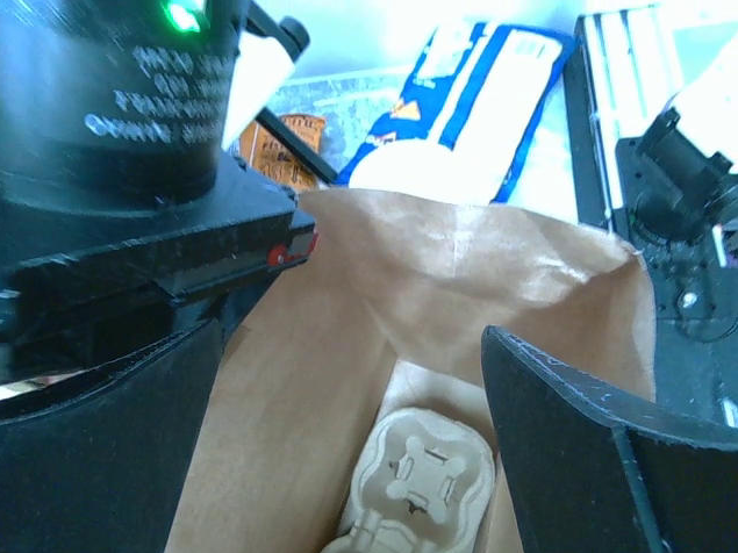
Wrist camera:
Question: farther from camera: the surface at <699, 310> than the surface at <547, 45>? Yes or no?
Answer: no

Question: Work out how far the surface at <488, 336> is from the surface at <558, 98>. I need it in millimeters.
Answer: 481

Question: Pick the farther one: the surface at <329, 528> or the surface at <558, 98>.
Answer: surface at <558, 98>

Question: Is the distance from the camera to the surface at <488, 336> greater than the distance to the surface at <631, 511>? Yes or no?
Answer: yes

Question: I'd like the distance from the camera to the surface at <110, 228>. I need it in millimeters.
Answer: 82

